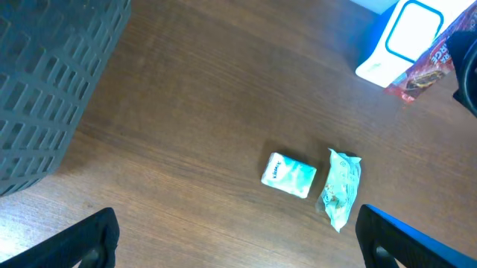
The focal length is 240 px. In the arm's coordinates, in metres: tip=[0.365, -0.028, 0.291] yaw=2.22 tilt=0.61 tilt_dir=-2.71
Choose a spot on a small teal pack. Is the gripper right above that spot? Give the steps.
Small teal pack: at (290, 175)
Where the gripper would land: (210, 180)
Offset right in the picture ≈ 0.124 m
Offset up in the picture ≈ 0.010 m
Picture right, in the arm's axes = (cos(yaw), sin(yaw)) = (cos(2.22), sin(2.22)) = (-0.605, 0.797)
Picture up, in the arm's axes = (-sin(yaw), cos(yaw)) = (-0.797, -0.605)
Move = offset right × picture right + offset up × picture up = 0.124 × (-0.605, 0.797) + 0.010 × (-0.797, -0.605) = (-0.083, 0.093) m
Goal = tip + move = (0.365, -0.028) + (-0.083, 0.093) = (0.282, 0.065) m
Length of the move = √((-0.083)² + 0.093²) = 0.125 m
Lined up (within 0.02 m)? 0.125 ≥ 0.02, so no
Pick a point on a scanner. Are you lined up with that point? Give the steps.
Scanner: at (395, 45)
Where the gripper would land: (210, 180)
Offset right in the picture ≈ 0.293 m
Offset up in the picture ≈ 0.222 m
Picture right, in the arm's axes = (cos(yaw), sin(yaw)) = (cos(2.22), sin(2.22)) = (-0.605, 0.797)
Picture up, in the arm's axes = (-sin(yaw), cos(yaw)) = (-0.797, -0.605)
Move = offset right × picture right + offset up × picture up = 0.293 × (-0.605, 0.797) + 0.222 × (-0.797, -0.605) = (-0.354, 0.099) m
Goal = tip + move = (0.365, -0.028) + (-0.354, 0.099) = (0.011, 0.071) m
Length of the move = √((-0.354)² + 0.099²) = 0.368 m
Lined up (within 0.02 m)? 0.368 ≥ 0.02, so no
